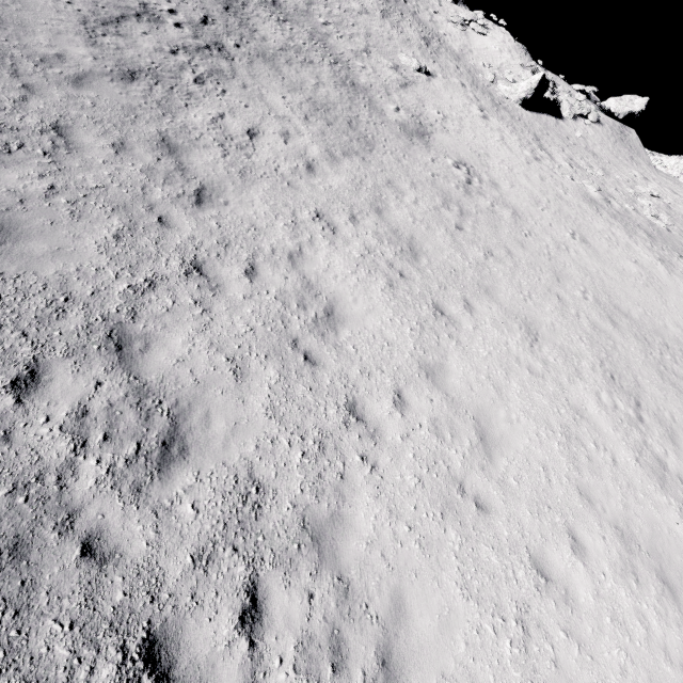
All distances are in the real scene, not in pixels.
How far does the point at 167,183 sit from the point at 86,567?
729 cm

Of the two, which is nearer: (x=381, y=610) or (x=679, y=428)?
(x=381, y=610)

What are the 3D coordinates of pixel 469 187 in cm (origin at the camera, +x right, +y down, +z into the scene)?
(537, -649, 1438)

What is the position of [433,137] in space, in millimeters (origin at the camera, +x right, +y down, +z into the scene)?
(4481, -9921, 16578)

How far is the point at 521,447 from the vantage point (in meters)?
7.36

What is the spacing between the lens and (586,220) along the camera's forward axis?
54.5 feet

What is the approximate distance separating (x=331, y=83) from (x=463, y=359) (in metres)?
14.7

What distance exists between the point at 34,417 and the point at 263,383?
3019 millimetres

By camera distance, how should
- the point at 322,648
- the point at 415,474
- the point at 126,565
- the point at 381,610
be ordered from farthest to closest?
1. the point at 415,474
2. the point at 381,610
3. the point at 322,648
4. the point at 126,565

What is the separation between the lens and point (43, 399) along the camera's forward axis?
4453 millimetres

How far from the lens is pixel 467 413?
7.40 meters

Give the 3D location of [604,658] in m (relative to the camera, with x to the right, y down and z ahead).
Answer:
(4.17, 5.04, 5.42)

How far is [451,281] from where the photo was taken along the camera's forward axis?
10023mm

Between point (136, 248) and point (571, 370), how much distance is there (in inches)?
428

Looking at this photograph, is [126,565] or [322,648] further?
[322,648]

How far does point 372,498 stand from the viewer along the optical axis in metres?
5.65

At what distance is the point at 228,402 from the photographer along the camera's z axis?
18.2ft

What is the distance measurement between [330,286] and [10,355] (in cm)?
570

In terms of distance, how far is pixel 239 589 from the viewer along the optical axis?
427 centimetres

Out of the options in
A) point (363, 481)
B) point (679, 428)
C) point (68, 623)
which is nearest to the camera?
point (68, 623)

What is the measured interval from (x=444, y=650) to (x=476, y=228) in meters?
11.9

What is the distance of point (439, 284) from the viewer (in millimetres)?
9742
